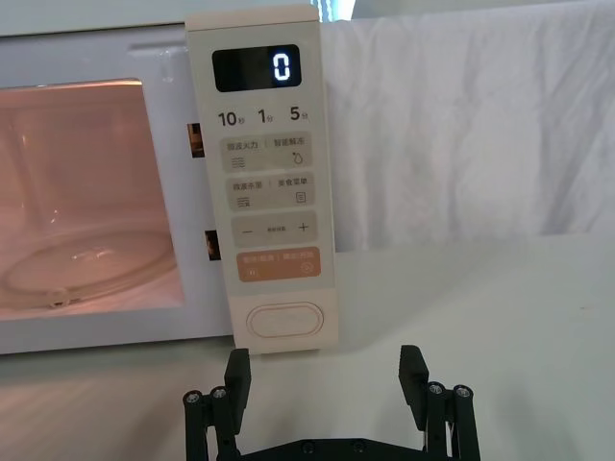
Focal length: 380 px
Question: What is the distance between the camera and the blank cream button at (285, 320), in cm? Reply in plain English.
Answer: The camera is separated from the blank cream button at (285, 320) by 28.3 centimeters.

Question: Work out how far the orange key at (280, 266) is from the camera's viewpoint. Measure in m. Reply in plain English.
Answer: The orange key at (280, 266) has a depth from the camera of 0.268 meters.

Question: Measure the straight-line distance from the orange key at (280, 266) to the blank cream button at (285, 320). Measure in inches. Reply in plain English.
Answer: The segment joining the orange key at (280, 266) and the blank cream button at (285, 320) has a length of 1.7 inches.

